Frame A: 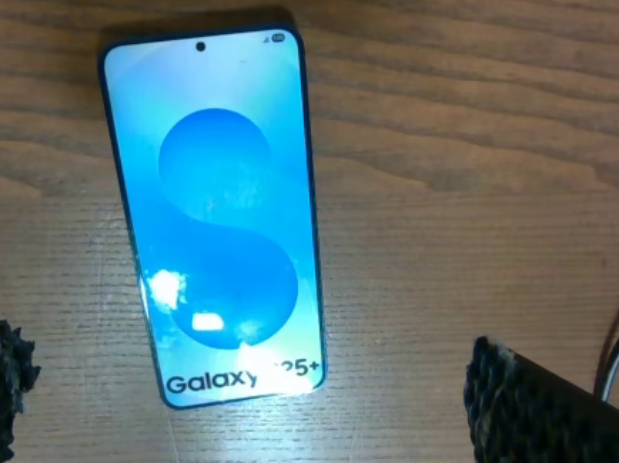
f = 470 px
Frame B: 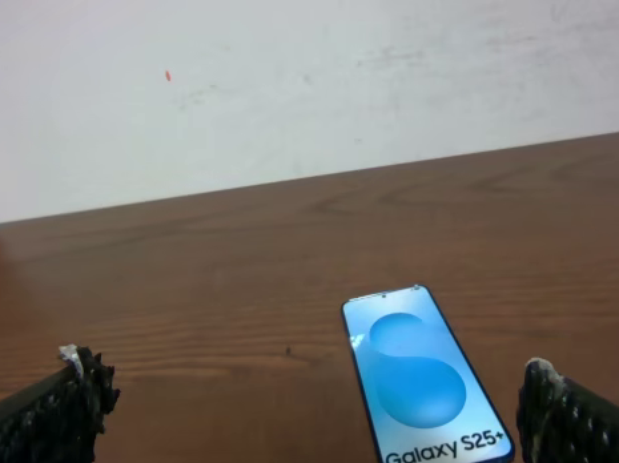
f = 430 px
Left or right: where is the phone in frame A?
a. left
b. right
a.
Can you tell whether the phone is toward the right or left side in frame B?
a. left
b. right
b.
